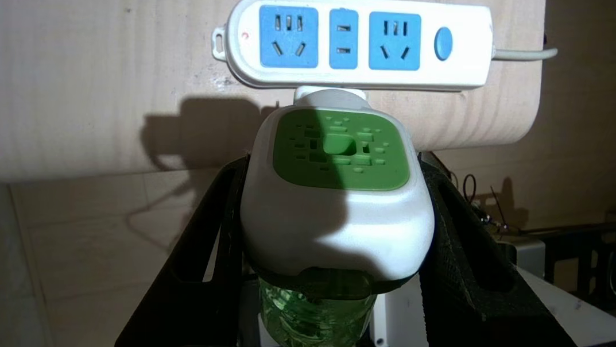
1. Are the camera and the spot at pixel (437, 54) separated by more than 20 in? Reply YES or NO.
NO
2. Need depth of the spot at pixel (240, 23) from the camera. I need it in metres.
0.218 m
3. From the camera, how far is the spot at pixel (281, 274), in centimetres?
8.8 cm
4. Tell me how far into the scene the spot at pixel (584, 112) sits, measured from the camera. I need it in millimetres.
1182 mm
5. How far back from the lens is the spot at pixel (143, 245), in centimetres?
99.2 cm
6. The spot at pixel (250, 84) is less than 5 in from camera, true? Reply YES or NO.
NO
